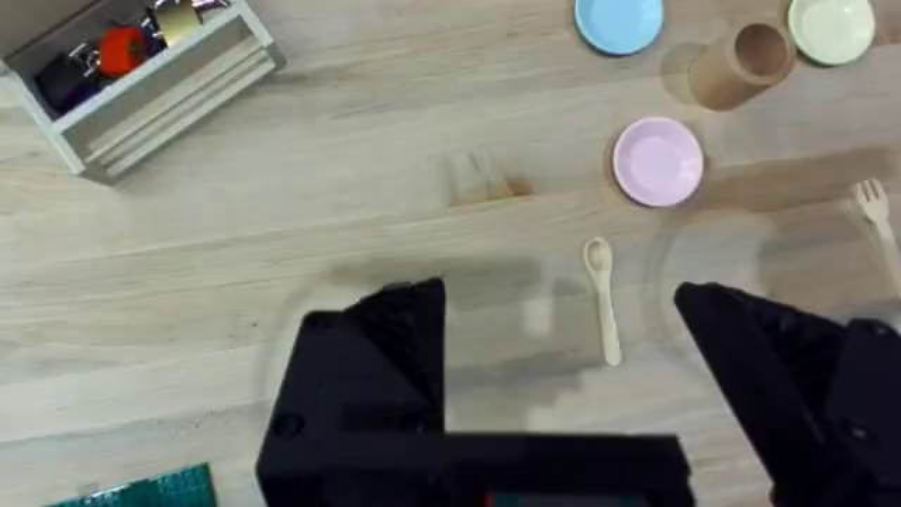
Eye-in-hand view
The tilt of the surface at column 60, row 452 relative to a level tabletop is 0°.
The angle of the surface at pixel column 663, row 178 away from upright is 86°.
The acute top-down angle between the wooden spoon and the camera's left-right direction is 86°.
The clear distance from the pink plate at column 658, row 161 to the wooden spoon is 1.7 in.
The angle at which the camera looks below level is 84°.
